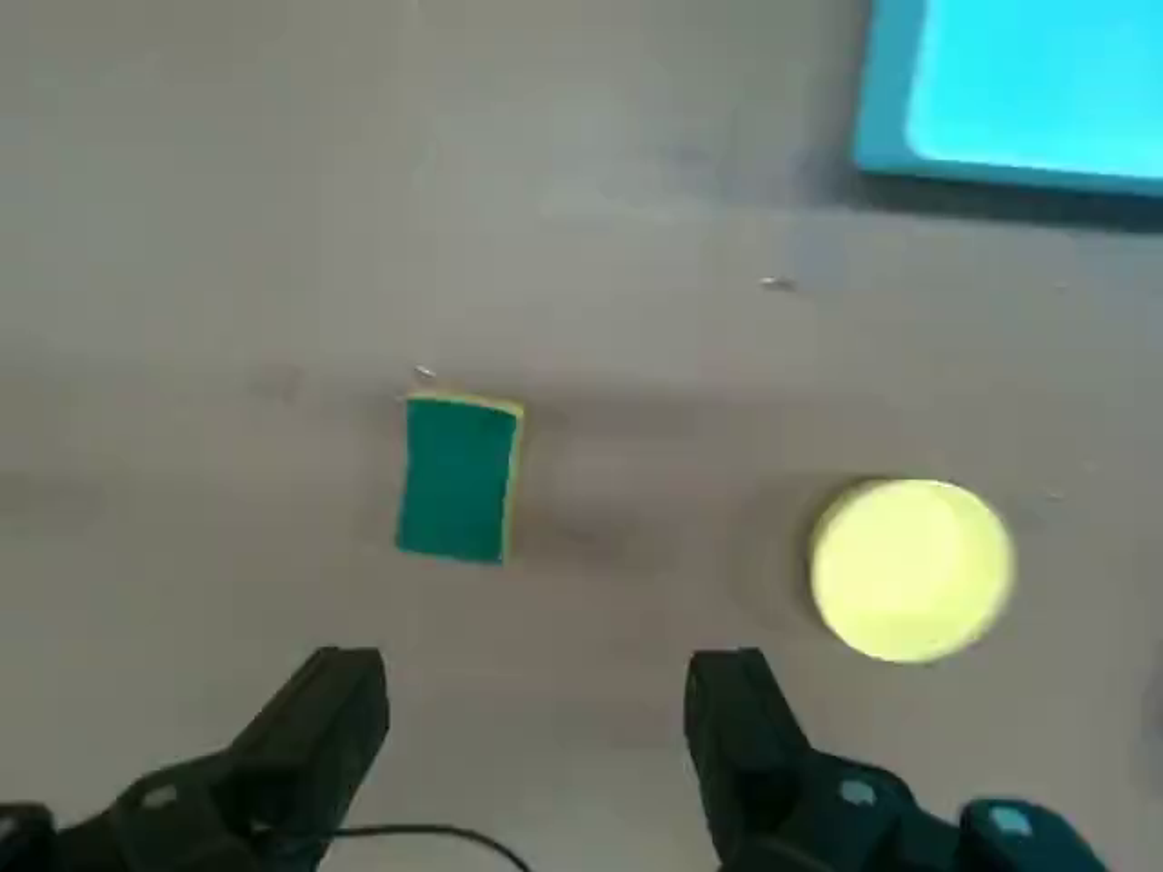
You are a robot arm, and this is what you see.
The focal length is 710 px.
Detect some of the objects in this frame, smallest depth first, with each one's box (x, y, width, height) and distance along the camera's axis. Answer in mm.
blue plastic bin: [854, 0, 309, 196]; 401 mm
green and yellow sponge: [396, 391, 127, 172]; 427 mm
yellow round lid: [810, 480, 204, 183]; 454 mm

